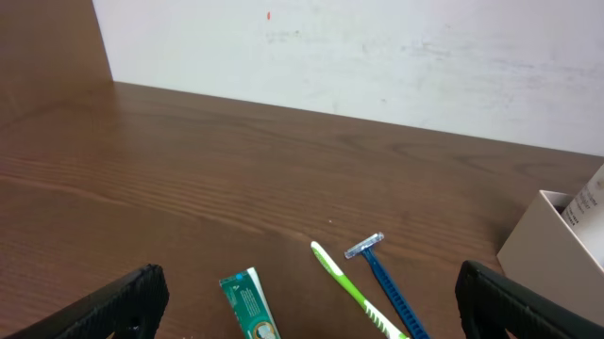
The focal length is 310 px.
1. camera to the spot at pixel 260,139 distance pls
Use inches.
About 19.9 in.
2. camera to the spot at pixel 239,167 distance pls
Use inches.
About 17.1 in.
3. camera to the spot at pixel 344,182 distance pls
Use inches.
About 16.8 in.
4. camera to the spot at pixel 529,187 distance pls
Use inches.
About 17.8 in.
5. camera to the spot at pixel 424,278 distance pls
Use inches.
About 11.8 in.
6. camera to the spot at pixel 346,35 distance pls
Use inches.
About 20.9 in.
